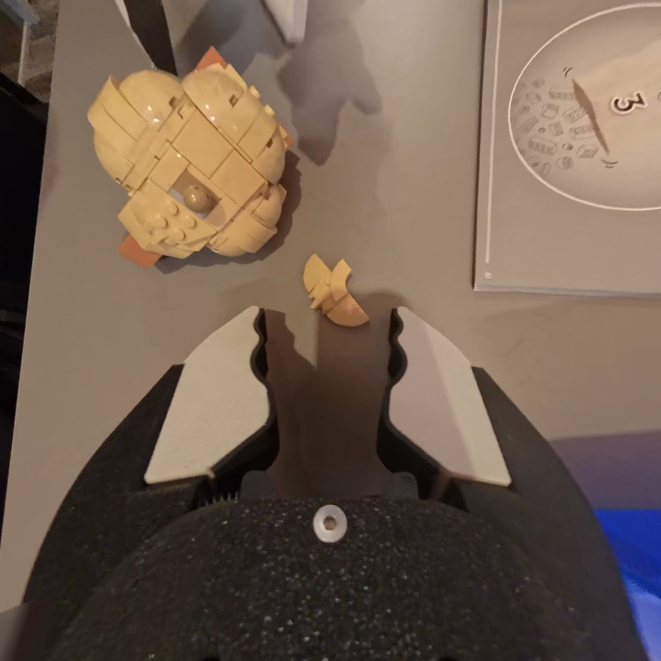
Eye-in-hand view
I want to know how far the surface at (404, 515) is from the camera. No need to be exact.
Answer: Somewhere near 5 centimeters.
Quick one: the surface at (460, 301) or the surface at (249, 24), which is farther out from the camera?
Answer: The surface at (249, 24) is further away.
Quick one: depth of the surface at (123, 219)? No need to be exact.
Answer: Close to 13 centimeters.
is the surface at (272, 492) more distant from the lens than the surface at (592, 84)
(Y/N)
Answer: N.
